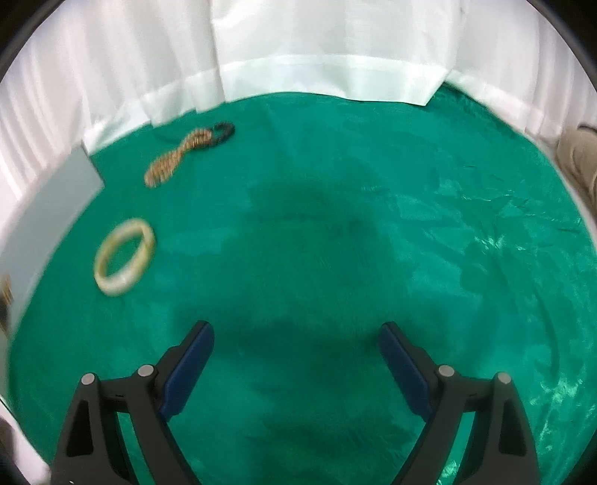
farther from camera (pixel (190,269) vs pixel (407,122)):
Pixel (407,122)
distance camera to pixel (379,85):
0.296 meters
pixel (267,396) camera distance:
0.102 meters
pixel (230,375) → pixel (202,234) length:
0.111 meters
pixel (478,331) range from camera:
0.102 meters
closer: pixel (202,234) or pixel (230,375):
Pixel (230,375)
